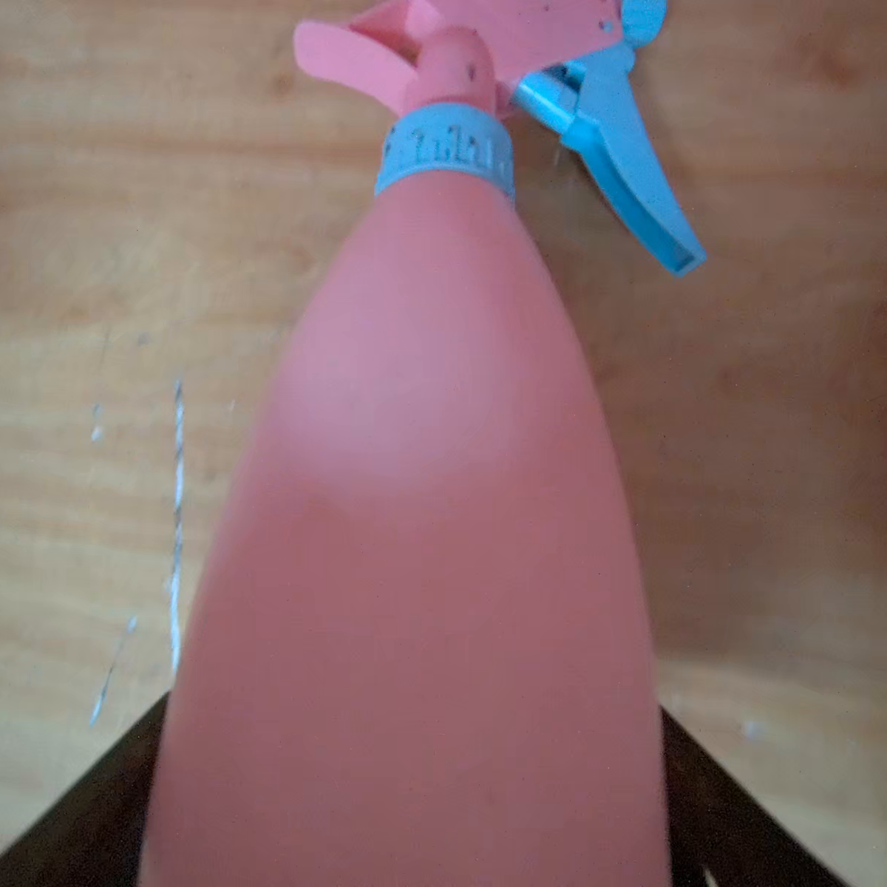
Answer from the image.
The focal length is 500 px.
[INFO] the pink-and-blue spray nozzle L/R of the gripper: right
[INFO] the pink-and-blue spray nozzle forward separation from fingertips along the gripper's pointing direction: 7.9cm
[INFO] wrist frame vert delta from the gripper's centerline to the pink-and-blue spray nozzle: up: 10.8cm
